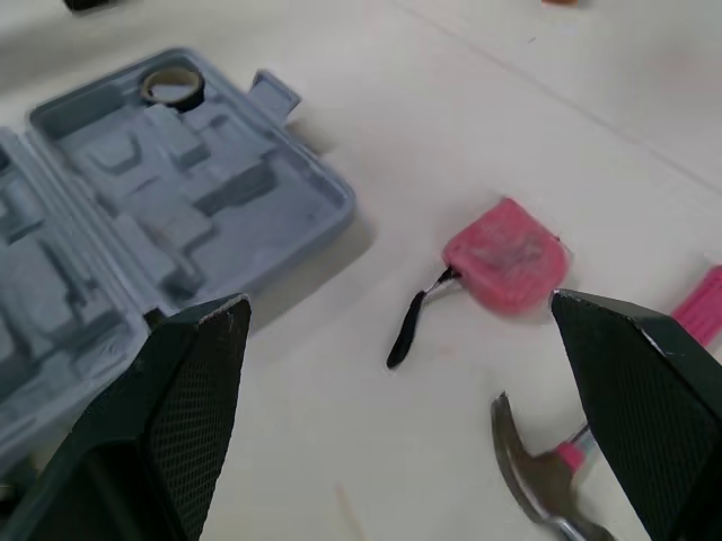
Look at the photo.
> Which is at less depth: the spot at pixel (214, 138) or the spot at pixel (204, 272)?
spot at pixel (204, 272)
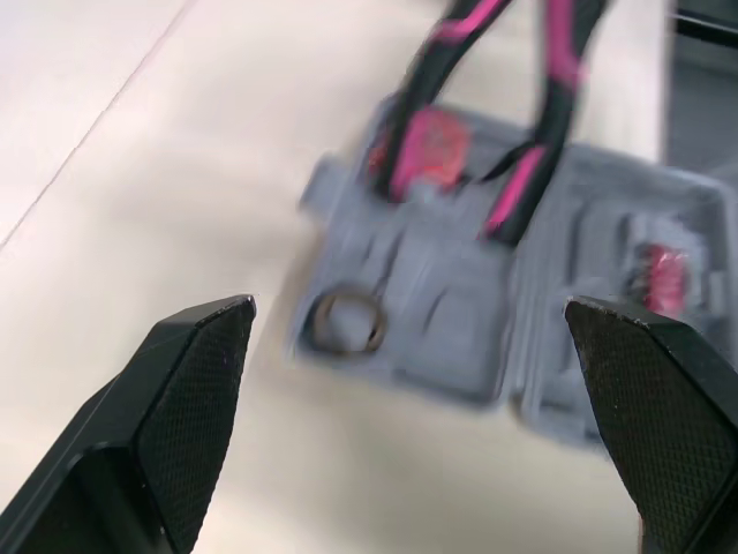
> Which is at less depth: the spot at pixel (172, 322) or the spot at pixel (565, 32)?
spot at pixel (172, 322)
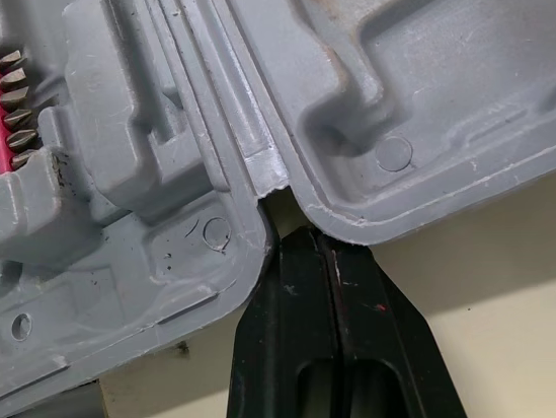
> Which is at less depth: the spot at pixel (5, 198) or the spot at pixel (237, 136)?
spot at pixel (237, 136)
